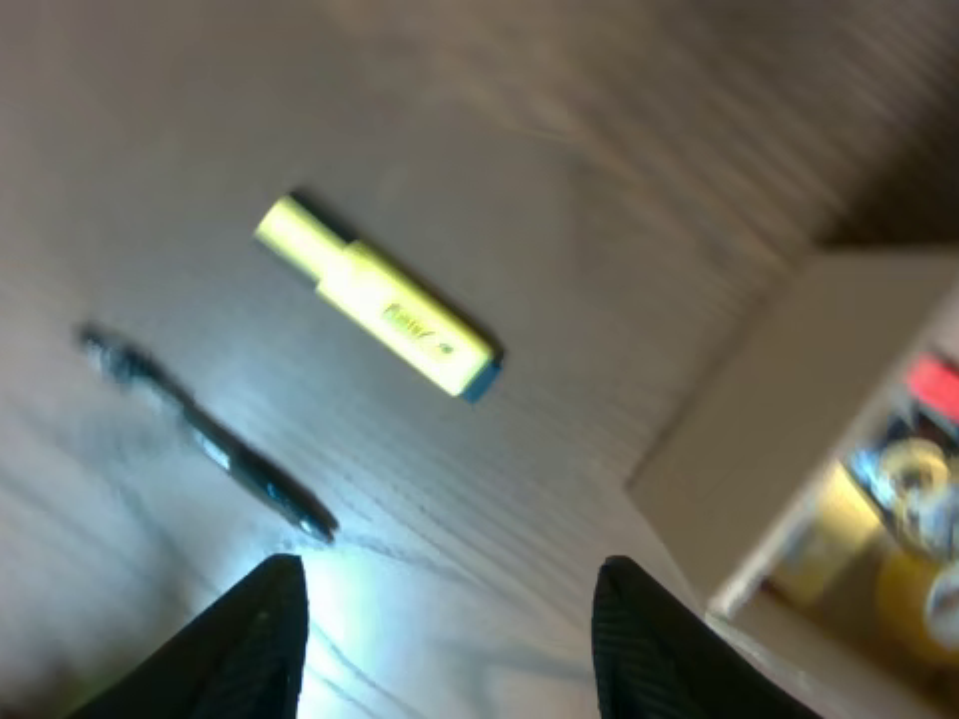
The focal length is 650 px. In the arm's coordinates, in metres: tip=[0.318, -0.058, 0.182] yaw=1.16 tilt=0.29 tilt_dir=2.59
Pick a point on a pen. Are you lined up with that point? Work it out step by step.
Pen: pixel (130, 368)
Going straight down, the gripper lands at: (423, 369)
Error right in the image ≈ -0.128 m
Error up in the image ≈ -0.004 m
Image right, in the arm's axes = (cos(yaw), sin(yaw)) = (cos(1.16), sin(1.16)) = (0.399, 0.917)
Image up, in the arm's axes = (-sin(yaw), cos(yaw)) = (-0.917, 0.399)
Move = error right × image right + error up × image up = -0.128 × (0.399, 0.917) + (-0.004) × (-0.917, 0.399) = (-0.047, -0.119) m
Target = tip + move = (0.318, -0.058) + (-0.047, -0.119) = (0.271, -0.177) m
Distance to move = √((-0.047)² + (-0.119)²) = 0.128 m
Lined up (within 0.02 m)? 0.128 ≥ 0.02, so no
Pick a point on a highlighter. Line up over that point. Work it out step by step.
Highlighter: pixel (366, 288)
Going straight down, the gripper lands at: (423, 369)
Error right in the image ≈ -0.023 m
Error up in the image ≈ 0.033 m
Image right, in the arm's axes = (cos(yaw), sin(yaw)) = (cos(1.16), sin(1.16)) = (0.399, 0.917)
Image up, in the arm's axes = (-sin(yaw), cos(yaw)) = (-0.917, 0.399)
Move = error right × image right + error up × image up = -0.023 × (0.399, 0.917) + 0.033 × (-0.917, 0.399) = (-0.039, -0.008) m
Target = tip + move = (0.318, -0.058) + (-0.039, -0.008) = (0.279, -0.066) m
Distance to move = √((-0.039)² + (-0.008)²) = 0.040 m
Lined up to begin with (within 0.02 m)? 0.040 ≥ 0.02, so no
